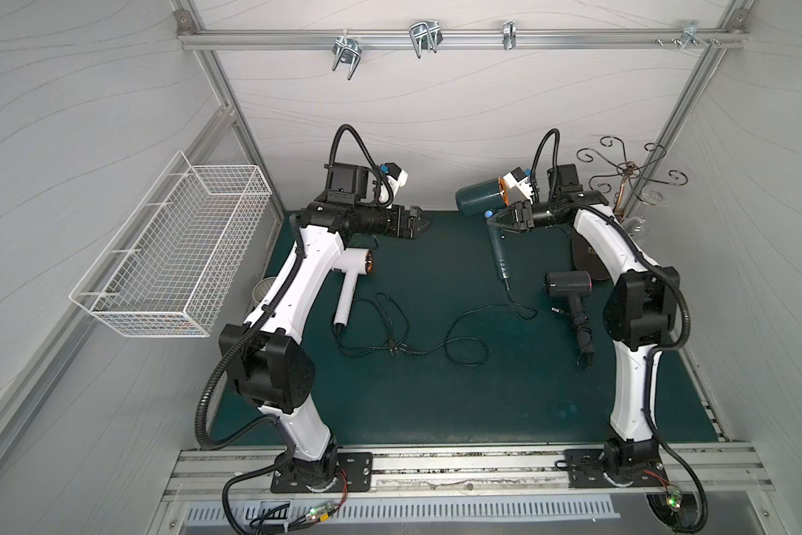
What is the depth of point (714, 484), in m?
0.741
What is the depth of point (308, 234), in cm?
55.8
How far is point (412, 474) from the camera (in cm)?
76.1
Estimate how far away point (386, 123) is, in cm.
102.1
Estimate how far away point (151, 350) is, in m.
0.698
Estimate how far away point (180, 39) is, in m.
0.787
